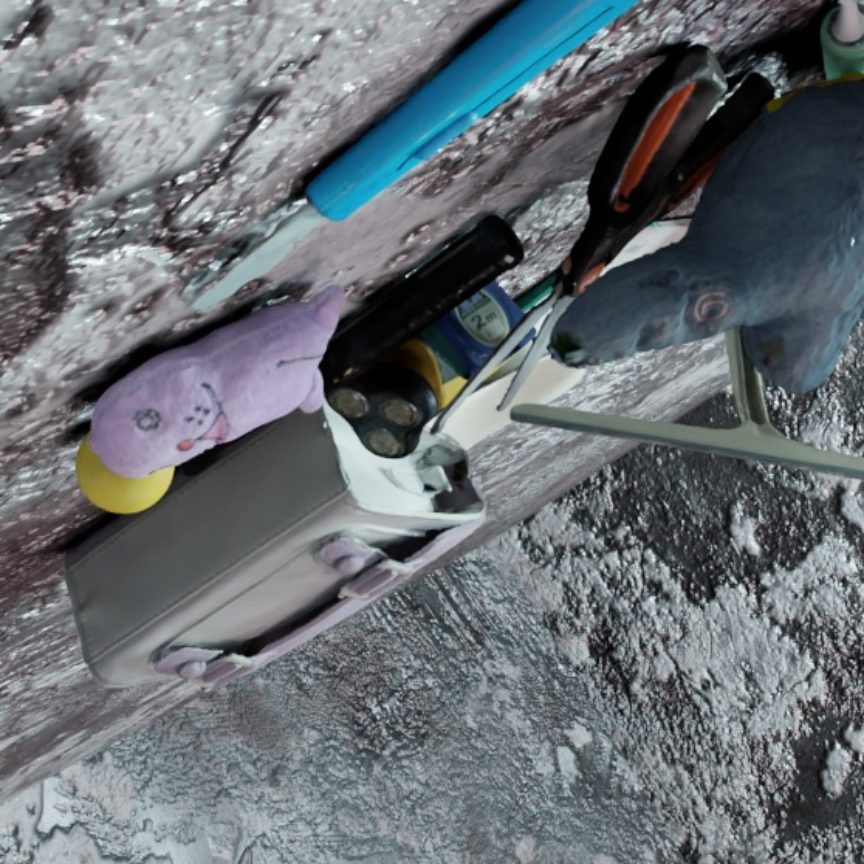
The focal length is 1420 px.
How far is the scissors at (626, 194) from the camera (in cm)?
64.0
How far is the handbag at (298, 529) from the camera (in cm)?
78.9
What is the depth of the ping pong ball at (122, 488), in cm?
59.2
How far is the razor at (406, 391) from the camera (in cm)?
75.9
